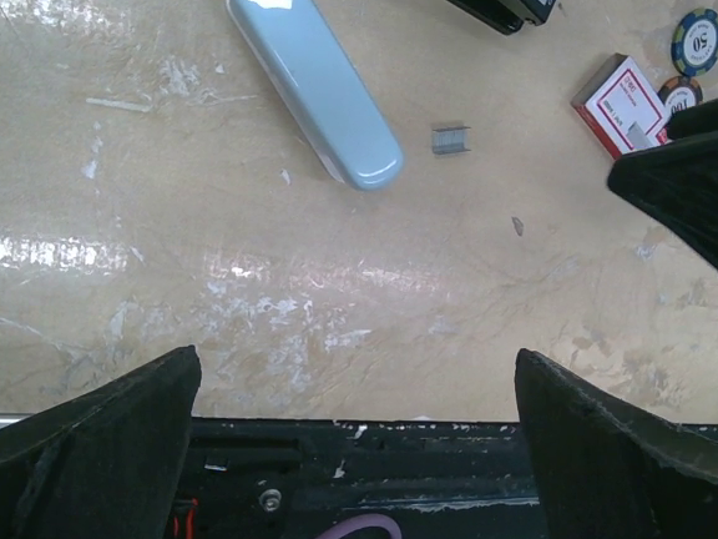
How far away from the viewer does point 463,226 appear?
0.318 metres

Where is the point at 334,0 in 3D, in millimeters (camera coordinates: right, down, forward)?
(-11, -129, 256)

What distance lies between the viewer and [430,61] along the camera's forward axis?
11.02 inches

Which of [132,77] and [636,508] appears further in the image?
[132,77]

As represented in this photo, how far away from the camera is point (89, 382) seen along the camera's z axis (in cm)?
28.2

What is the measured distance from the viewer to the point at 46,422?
94 millimetres

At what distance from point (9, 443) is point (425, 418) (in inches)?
11.84

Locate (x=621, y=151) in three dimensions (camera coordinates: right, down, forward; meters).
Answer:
(0.160, -0.072, 0.318)

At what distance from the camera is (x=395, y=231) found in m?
0.306

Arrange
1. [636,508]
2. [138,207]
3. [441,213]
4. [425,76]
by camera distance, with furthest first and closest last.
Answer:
[441,213]
[425,76]
[138,207]
[636,508]

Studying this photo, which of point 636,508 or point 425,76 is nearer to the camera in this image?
point 636,508

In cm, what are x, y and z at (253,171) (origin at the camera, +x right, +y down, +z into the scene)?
(-5.2, -4.9, 27.1)

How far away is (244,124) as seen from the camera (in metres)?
0.263

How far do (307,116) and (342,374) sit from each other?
16.2 centimetres

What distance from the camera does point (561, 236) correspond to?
1.125 ft

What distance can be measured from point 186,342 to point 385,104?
16.5 cm

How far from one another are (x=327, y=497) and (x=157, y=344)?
15.1 centimetres

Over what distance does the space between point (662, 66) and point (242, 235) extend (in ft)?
0.905

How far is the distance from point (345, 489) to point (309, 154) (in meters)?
0.218

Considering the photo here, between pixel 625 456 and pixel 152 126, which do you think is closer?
pixel 625 456

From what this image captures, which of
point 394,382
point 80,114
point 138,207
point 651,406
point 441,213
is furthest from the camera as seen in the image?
point 651,406

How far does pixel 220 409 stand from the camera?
0.310 m

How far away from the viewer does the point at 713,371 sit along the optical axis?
1.440 feet
